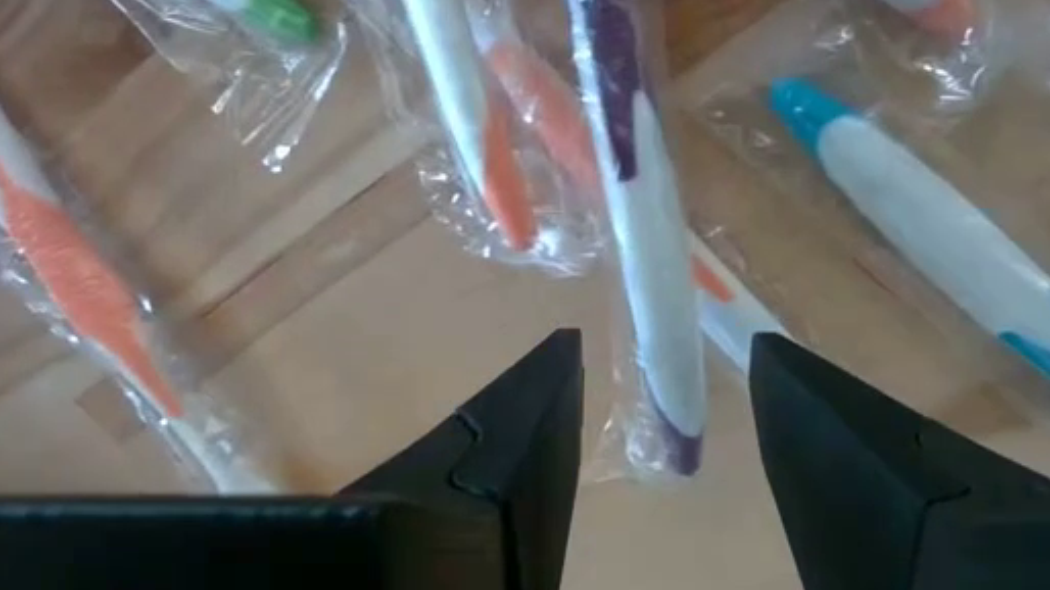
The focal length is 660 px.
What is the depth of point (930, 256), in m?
0.124
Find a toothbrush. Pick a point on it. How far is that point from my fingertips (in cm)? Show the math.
Where the fingertips would meet: at (662, 367), depth ≈ 11.0 cm
Toothbrush: at (938, 231), depth ≈ 12.1 cm
Ahead = object depth − fingertip depth = 12.1 − 11.0 = 1.1 cm
Right of the fingertips ≈ 5.2 cm
Down from the fingertips ≈ -2.3 cm
Distance = √(ahead² + right² + down²) = √(1.1² + 5.2² + (-2.3)²) = 5.8 cm
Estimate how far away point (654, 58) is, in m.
0.113
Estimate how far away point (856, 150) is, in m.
0.117
